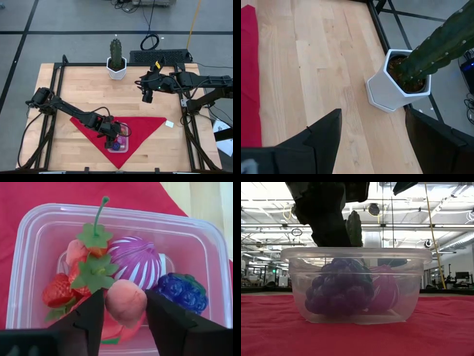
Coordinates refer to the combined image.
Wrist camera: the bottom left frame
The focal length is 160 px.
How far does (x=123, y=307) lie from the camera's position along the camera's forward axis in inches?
3.60

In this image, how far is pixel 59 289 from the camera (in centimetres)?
12.9

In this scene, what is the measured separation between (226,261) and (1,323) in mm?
210

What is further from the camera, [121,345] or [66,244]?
[66,244]

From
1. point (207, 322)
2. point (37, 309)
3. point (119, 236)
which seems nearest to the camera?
point (207, 322)

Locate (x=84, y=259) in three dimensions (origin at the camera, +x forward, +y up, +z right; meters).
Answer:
(0.126, 0.008, -0.026)

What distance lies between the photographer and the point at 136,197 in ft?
0.623

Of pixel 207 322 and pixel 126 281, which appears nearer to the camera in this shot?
pixel 207 322

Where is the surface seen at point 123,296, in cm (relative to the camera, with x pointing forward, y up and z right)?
(9.3, -1.6, 0.4)

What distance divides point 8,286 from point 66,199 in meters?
0.109

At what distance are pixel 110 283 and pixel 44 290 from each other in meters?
0.057

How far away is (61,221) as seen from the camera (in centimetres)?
12.5

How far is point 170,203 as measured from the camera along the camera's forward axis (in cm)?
19.8

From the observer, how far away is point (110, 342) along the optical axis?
0.119 meters

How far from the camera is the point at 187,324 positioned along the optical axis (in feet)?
0.200

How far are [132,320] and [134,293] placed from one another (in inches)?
0.65

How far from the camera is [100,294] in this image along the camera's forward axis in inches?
3.72
